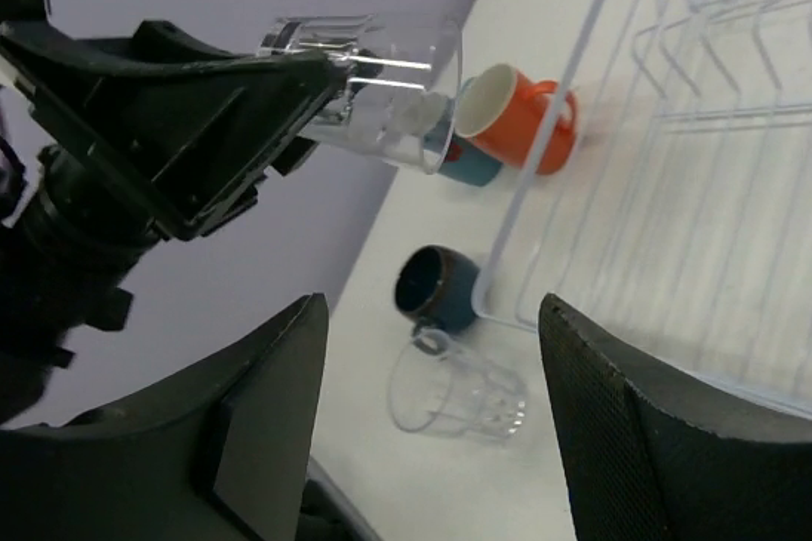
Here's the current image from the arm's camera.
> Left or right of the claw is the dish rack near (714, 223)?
right
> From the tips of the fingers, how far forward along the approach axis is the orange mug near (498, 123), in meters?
0.324
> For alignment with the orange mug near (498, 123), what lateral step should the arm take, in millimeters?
right by 57
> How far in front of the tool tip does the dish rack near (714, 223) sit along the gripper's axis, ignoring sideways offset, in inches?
7.5
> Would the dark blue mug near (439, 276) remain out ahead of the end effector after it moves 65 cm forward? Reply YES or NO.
NO
